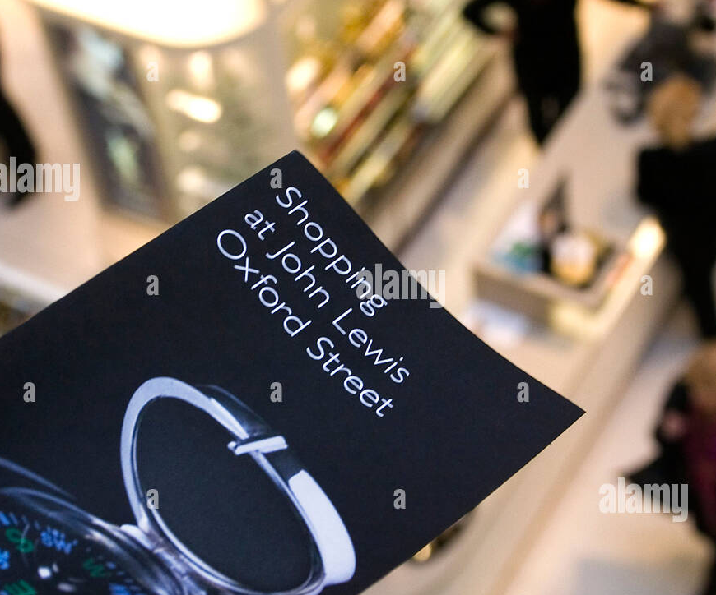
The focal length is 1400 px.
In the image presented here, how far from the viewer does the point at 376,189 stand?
22.1 ft

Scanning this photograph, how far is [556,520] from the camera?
5.75m

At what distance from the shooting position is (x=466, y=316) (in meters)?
5.95

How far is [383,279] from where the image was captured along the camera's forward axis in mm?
2184

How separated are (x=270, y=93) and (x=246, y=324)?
3681 mm

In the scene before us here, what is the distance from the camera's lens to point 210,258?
2.12 meters

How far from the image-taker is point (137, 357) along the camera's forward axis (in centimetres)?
210

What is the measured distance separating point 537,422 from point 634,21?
578 cm

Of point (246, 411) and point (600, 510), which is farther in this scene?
point (600, 510)

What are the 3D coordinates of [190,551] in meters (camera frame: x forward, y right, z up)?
(2.13, -0.25, -0.39)

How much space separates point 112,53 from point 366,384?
13.2 feet

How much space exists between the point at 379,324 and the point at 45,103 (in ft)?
19.2

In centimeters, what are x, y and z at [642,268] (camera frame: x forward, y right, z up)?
(588, 120, 12)

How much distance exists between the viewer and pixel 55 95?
303 inches

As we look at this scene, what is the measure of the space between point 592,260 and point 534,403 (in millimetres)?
3618

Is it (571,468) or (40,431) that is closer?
(40,431)

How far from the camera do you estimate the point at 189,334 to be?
2.11 metres

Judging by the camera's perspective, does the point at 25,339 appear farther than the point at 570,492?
No

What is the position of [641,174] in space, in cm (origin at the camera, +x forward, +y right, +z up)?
(565, 115, 50)

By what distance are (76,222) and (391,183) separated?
1623mm

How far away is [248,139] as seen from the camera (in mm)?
5996
